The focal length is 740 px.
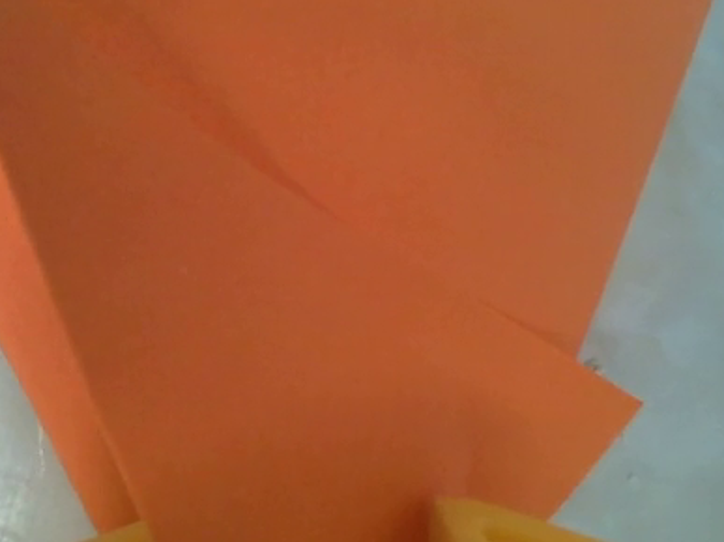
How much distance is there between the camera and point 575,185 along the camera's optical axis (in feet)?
0.341

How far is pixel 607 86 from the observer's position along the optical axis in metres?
0.103

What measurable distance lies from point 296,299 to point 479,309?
2.5 cm

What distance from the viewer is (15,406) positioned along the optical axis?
0.090 meters

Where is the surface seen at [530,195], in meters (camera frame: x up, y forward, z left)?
(0.010, 0.102, -0.023)

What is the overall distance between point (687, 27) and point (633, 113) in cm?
1.5

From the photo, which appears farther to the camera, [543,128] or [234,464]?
[543,128]

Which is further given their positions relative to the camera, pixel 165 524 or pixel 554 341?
pixel 554 341

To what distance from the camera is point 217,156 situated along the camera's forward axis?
85mm

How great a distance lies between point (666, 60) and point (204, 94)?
0.065m

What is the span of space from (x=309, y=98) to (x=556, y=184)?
0.120 feet

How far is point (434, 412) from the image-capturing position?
9.0cm

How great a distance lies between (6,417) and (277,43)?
57 mm

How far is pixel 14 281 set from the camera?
8.6cm

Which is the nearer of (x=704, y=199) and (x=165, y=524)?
(x=165, y=524)

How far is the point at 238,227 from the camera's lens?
84 millimetres

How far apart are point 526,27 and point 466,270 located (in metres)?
0.034

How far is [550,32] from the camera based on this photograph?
10.0cm

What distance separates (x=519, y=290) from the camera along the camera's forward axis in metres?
0.101

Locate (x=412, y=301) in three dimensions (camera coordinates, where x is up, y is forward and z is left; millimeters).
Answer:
(-4, 92, -6)

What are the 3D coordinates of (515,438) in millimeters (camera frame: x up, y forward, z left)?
(-22, 96, -20)
